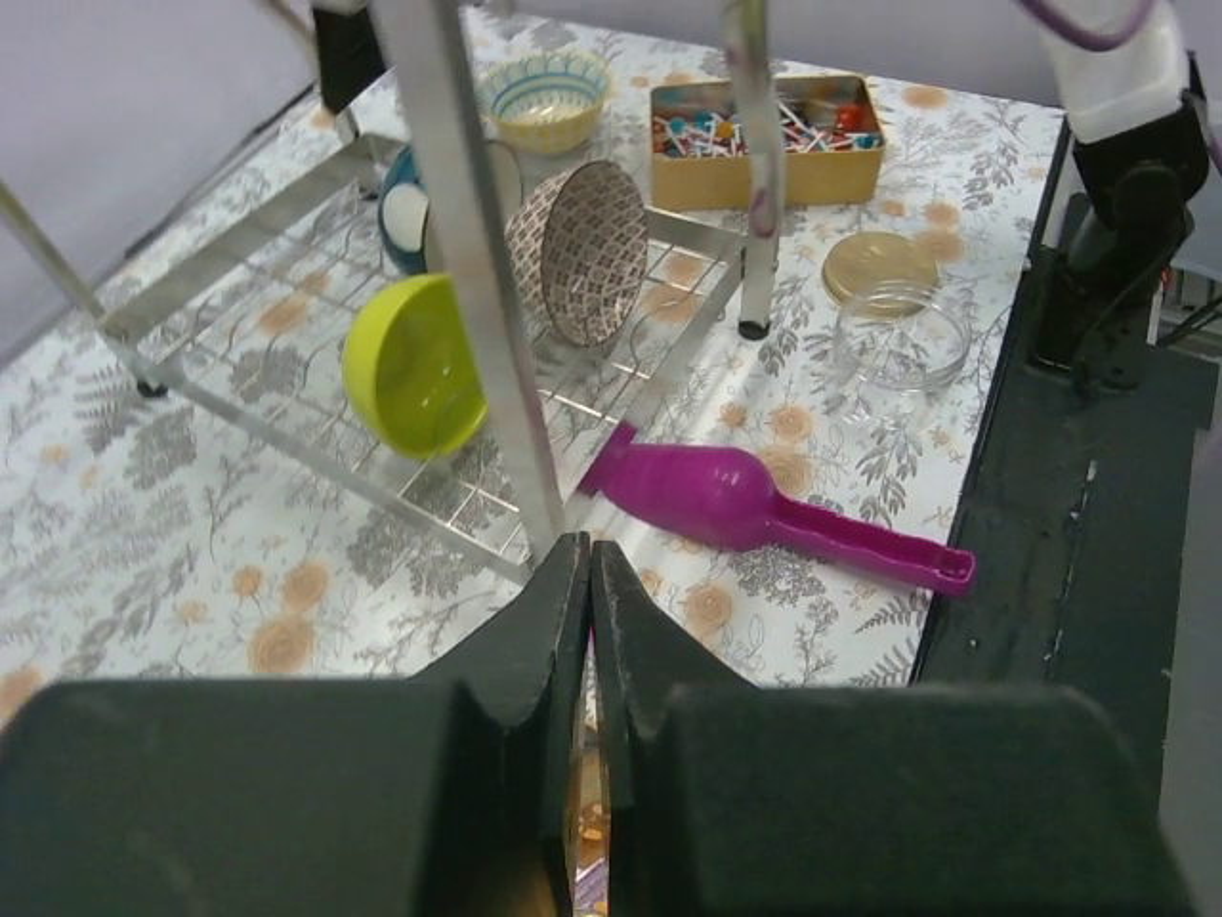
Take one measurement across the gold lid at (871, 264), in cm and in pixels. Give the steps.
Actual size ≈ 8.4 cm
Edges: (824, 273), (929, 254)
Size in the image = √((929 − 824)² + (273 − 254)²) = 107 px
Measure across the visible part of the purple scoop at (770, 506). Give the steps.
Actual size ≈ 20.7 cm
Edges: (590, 468), (932, 541)
Size in the image = √((932 − 590)² + (541 − 468)²) = 350 px
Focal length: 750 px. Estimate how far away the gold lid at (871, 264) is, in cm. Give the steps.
Distance = focal length × actual size ÷ size in the image = 750 × 8.4 ÷ 107 = 58.9 cm
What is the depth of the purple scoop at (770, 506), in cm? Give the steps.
Distance = focal length × actual size ÷ size in the image = 750 × 20.7 ÷ 350 = 44.4 cm
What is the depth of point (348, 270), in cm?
63.3
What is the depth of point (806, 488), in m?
0.478
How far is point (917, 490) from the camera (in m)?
0.472
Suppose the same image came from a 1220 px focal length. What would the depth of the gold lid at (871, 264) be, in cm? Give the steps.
Distance = focal length × actual size ÷ size in the image = 1220 × 8.4 ÷ 107 = 95.8 cm
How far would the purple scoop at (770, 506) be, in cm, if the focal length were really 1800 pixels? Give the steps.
Distance = focal length × actual size ÷ size in the image = 1800 × 20.7 ÷ 350 = 106.5 cm
